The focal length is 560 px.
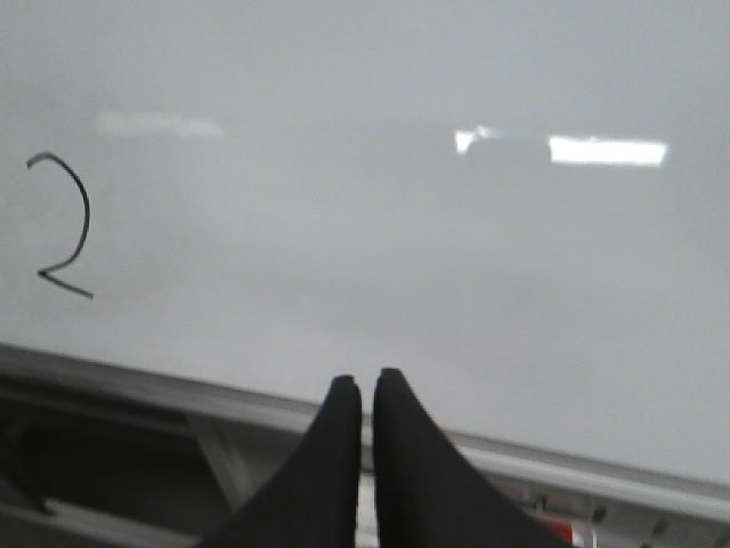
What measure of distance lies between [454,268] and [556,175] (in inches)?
2.67

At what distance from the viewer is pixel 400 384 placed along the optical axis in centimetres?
10.7

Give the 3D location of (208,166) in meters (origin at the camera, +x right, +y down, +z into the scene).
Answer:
(-0.091, -0.054, 0.315)

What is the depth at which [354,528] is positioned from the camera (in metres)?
0.072

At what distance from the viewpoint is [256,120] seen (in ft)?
0.991

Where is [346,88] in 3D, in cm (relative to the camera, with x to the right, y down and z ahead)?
(-1.2, -8.9, 28.7)

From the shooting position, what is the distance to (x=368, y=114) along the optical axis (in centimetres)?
28.7

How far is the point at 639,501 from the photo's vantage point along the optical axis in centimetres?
28.9

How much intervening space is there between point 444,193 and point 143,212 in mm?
178

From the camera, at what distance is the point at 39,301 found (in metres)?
0.364

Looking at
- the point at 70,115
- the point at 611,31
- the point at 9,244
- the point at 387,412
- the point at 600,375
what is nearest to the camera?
the point at 387,412

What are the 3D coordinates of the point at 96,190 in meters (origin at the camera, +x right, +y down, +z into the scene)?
(-0.163, -0.043, 0.336)

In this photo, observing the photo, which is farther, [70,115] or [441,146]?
[70,115]

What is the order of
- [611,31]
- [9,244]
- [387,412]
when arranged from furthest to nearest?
[9,244] > [611,31] > [387,412]

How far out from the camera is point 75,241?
0.348 meters

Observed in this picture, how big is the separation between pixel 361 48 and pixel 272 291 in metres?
0.140

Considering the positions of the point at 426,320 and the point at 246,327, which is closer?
the point at 426,320

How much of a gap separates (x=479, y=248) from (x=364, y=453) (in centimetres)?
19.9

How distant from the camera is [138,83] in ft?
1.030

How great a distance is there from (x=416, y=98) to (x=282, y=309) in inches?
5.46

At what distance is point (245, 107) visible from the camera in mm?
302

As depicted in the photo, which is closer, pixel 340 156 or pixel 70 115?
pixel 340 156

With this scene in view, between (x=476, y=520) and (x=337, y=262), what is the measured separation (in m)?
0.246
